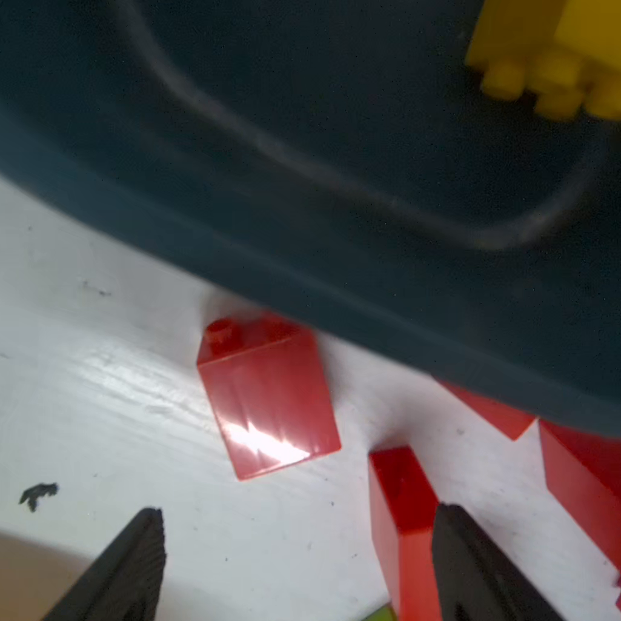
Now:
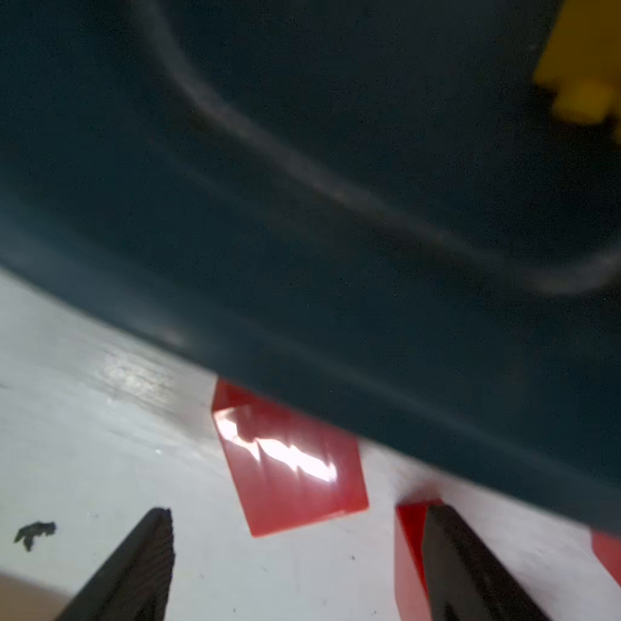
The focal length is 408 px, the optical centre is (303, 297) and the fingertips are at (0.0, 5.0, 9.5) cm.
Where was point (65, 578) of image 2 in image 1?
[67, 537]
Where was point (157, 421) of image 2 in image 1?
[148, 383]
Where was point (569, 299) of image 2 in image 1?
[505, 253]
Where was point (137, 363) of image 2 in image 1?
[128, 330]
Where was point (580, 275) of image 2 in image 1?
[514, 232]
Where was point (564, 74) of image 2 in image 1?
[487, 57]
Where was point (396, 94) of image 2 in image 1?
[348, 79]
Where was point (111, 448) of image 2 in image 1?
[106, 411]
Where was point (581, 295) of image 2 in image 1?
[515, 249]
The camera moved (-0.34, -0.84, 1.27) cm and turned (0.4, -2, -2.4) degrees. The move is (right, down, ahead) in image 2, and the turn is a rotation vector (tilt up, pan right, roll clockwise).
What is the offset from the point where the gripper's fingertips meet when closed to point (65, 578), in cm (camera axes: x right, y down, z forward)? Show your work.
In image 1: (67, 537)
Lens distortion: small
Corrected for the turn = (67, 537) rotated by (-0.4, 2, 2.4) degrees = (75, 526)
Disparity in y = 526 - 578 = -52 px
Pixels from centre = 526 - 297 = 229 px
Depth = (focal length * move down - pixels from centre * move ahead) / disparity = (408 * (-0.84) - 229 * 1.27) / (-52) = (-342.72 - 290.83) / (-52) = -633.55 / (-52) = 12.2 cm
Right of the camera ≈ -7.1 cm
Down from the camera ≈ 7.9 cm
Offset = (right, down, depth) - fingertips = (-7.1, 7.9, 12.2) - (0.0, 5.0, 9.5) = (-7.1, 2.9, 2.7) cm
Between the fingers? no
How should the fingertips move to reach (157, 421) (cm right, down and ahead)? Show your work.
In image 1: (148, 383)
Lens distortion: small
Corrected for the turn = (148, 383) rotated by (-0.4, 2, 2.4) degrees = (160, 379)
Disparity in y = 379 - 421 = -42 px
Pixels from centre = 379 - 297 = 82 px
Depth = (focal length * move down - pixels from centre * move ahead) / disparity = (408 * (-0.84) - 82 * 1.27) / (-42) = (-342.72 - 104.14) / (-42) = -446.86 / (-42) = 10.6 cm
Right of the camera ≈ -3.8 cm
Down from the camera ≈ 3.0 cm
Offset = (right, down, depth) - fingertips = (-3.8, 3.0, 10.6) - (0.0, 5.0, 9.5) = (-3.8, -2.0, 1.1) cm
Between the fingers? no
